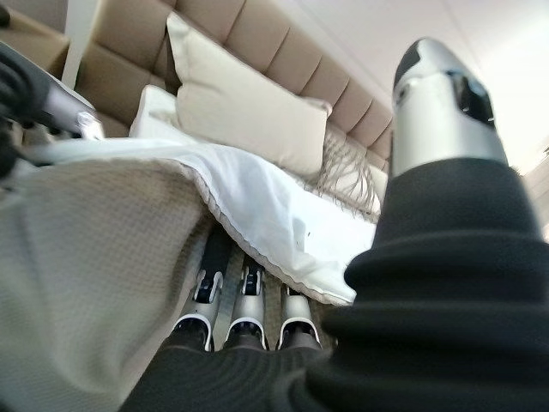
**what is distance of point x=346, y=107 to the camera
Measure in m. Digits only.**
1.221

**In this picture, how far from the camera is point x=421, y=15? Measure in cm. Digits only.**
120.5

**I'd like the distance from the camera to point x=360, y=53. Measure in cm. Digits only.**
123.3

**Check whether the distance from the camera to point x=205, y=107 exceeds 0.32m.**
yes

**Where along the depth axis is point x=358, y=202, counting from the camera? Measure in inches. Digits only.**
41.9

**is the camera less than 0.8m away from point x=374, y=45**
no

